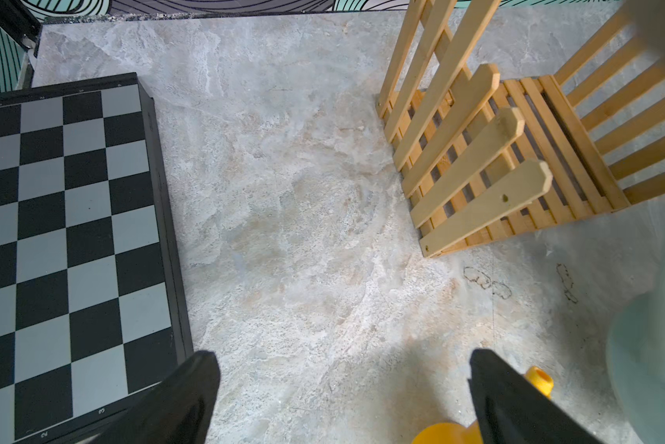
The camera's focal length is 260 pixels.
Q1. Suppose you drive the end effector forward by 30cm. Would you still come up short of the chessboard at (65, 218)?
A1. no

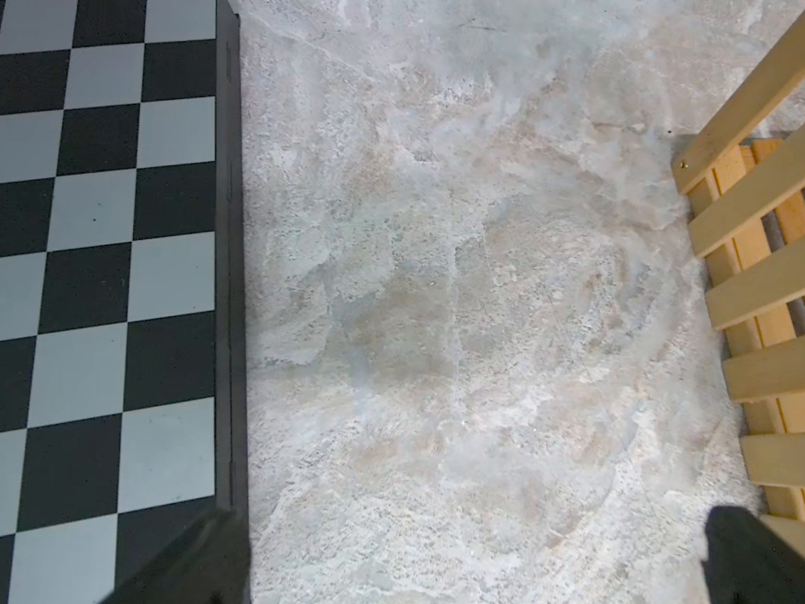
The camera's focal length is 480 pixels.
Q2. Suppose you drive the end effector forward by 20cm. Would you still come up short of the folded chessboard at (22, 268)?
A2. no

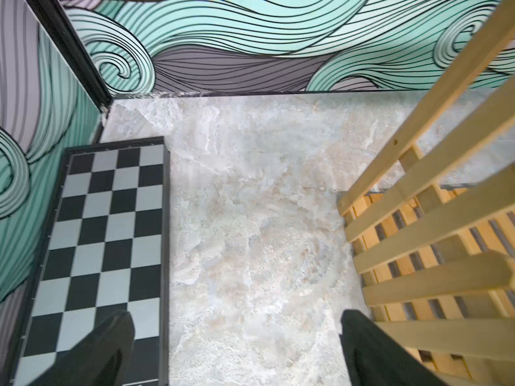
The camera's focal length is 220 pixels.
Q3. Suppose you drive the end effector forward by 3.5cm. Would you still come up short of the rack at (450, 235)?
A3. yes

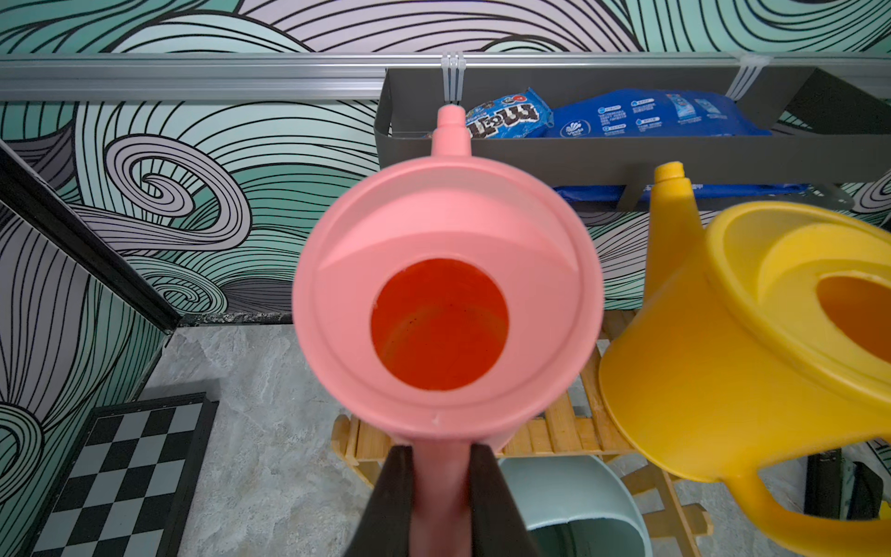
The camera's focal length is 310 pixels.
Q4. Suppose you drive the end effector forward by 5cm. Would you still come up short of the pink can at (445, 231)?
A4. no

